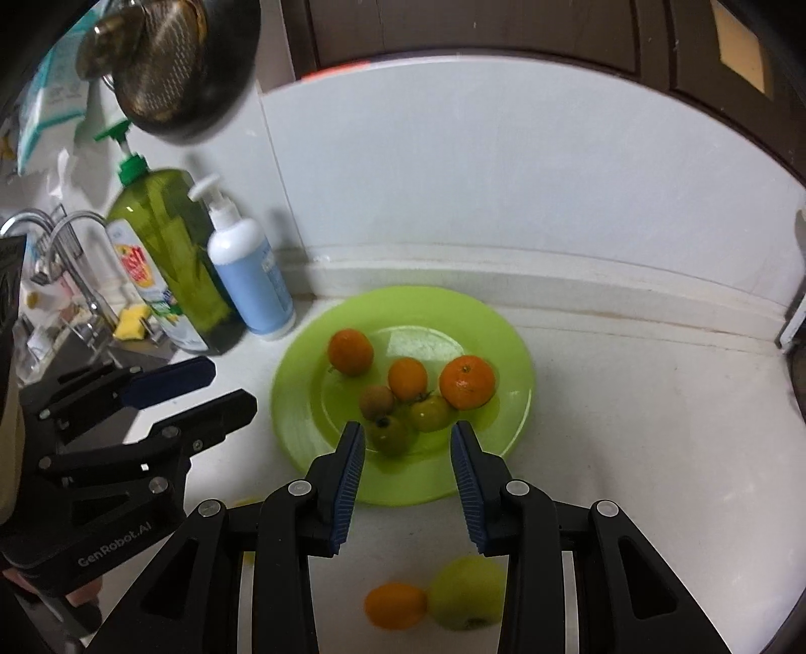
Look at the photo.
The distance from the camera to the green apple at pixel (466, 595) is 5 inches.
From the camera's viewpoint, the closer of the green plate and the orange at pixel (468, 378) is the orange.
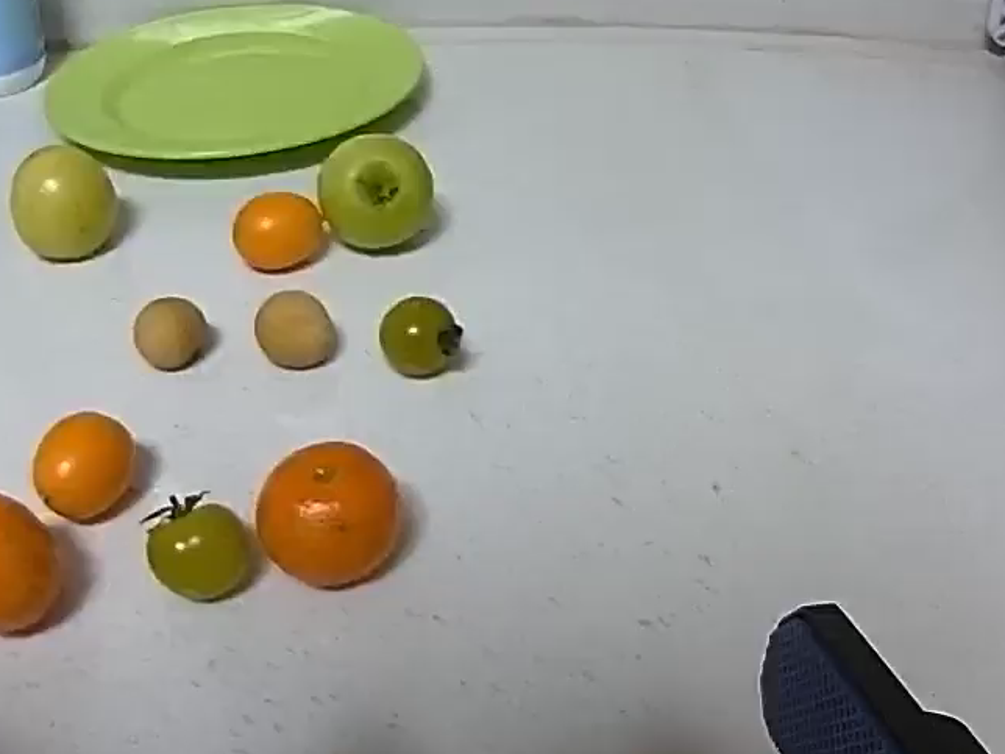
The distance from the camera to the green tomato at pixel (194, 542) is 10 inches.
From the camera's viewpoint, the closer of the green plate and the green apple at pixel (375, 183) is the green apple.
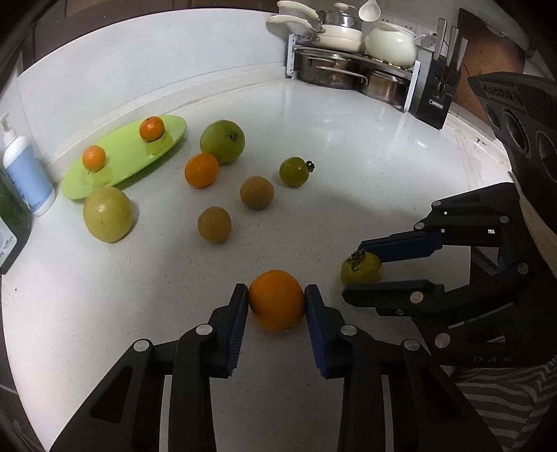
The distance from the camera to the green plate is 10 inches.
